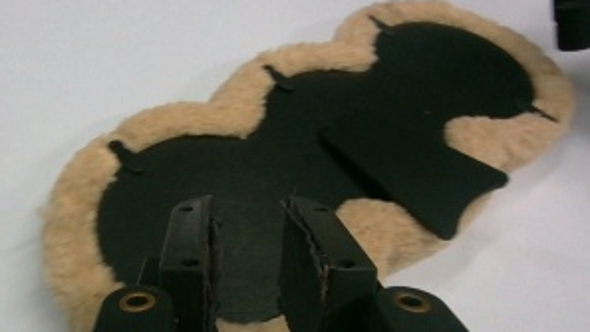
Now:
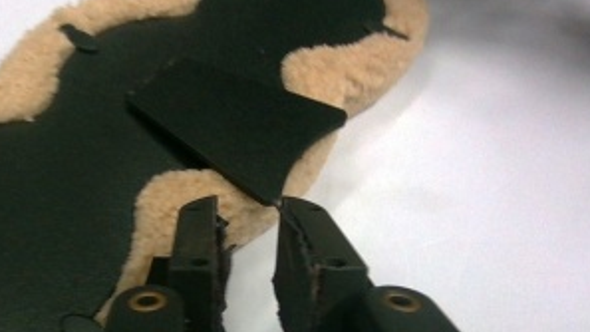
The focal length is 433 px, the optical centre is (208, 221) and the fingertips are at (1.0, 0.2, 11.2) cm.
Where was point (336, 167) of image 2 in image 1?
[479, 220]
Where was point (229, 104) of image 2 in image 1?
[407, 152]
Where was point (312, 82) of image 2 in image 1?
[475, 146]
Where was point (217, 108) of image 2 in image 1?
[398, 153]
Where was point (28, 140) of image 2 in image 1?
[243, 153]
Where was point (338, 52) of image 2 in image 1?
[497, 124]
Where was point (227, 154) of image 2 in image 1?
[410, 191]
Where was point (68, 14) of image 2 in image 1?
[269, 58]
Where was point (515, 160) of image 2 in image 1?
out of view
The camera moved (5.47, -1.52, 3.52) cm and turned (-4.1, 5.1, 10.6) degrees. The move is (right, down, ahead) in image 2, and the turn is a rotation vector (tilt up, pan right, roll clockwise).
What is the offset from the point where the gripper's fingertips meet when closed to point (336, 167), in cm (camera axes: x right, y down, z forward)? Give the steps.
Same point in image 1: (479, 220)
Lens distortion: small
Without the rotation = (479, 220) rotated by (4.1, -5.1, -10.6) degrees = (422, 146)
Shift in x = 422 − 336 = 86 px
Pixels from centre = 422 − 208 = 214 px
Depth = (focal length × move right − pixels from centre × move ahead) / shift = (433 × 5.47 − 214 × 3.52) / 86 = (2368.51 − 753.28) / 86 = 1615.23 / 86 = 18.8 cm
Right of the camera = (x − centre x) × depth / focal length = (336 − 208) × 18.8 / 433 = 5.6 cm
Down from the camera = (y − centre y) × depth / focal length = (167 − 221) × 18.8 / 433 = -2.3 cm
Offset = (right, down, depth) − fingertips = (5.6, -2.3, 18.8) − (1.0, 0.2, 11.2) = (4.6, -2.5, 7.6) cm
If I closed now, would that point be between the fingertips? no
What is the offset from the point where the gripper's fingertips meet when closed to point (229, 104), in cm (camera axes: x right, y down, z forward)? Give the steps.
Same point in image 1: (407, 152)
Lens distortion: small
Without the rotation = (407, 152) rotated by (4.1, -5.1, -10.6) degrees = (347, 91)
Shift in x = 347 − 229 = 118 px
Pixels from centre = 347 − 208 = 139 px
Depth = (focal length × move right − pixels from centre × move ahead) / shift = (433 × 5.47 − 139 × 3.52) / 118 = (2368.51 − 489.28) / 118 = 1879.23 / 118 = 15.9 cm
Right of the camera = (x − centre x) × depth / focal length = (229 − 208) × 15.9 / 433 = 0.8 cm
Down from the camera = (y − centre y) × depth / focal length = (104 − 221) × 15.9 / 433 = -4.3 cm
Offset = (right, down, depth) − fingertips = (0.8, -4.3, 15.9) − (1.0, 0.2, 11.2) = (-0.2, -4.5, 4.7) cm
If I closed now, would that point be between the fingertips? no
